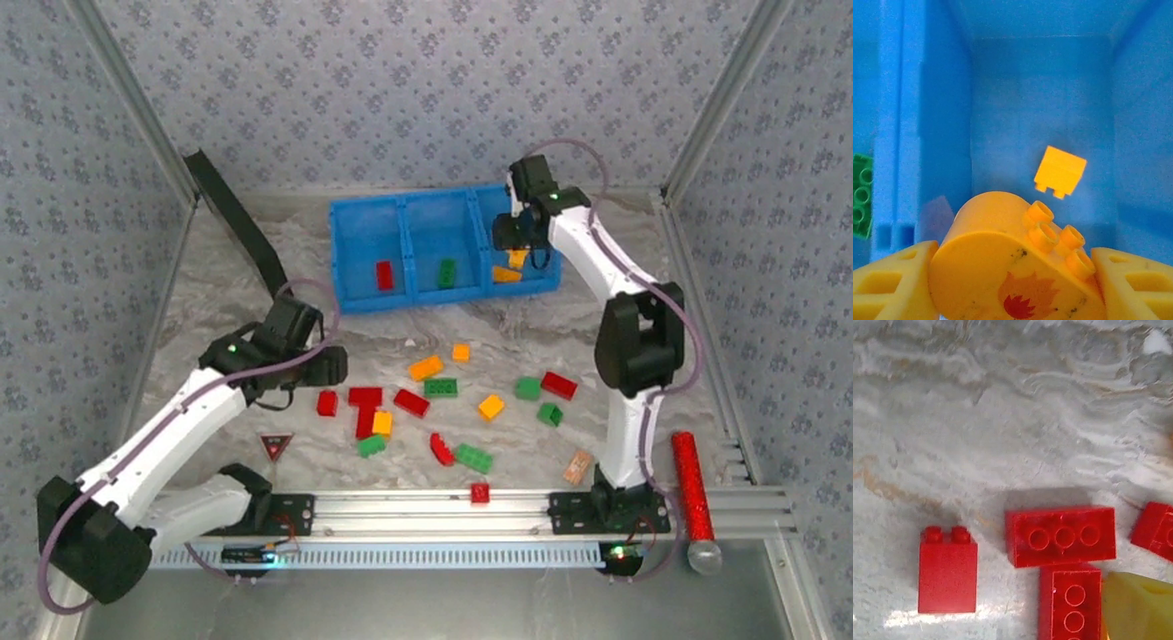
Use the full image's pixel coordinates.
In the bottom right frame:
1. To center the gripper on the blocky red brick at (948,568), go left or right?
Left.
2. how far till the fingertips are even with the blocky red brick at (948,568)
7.5 cm.
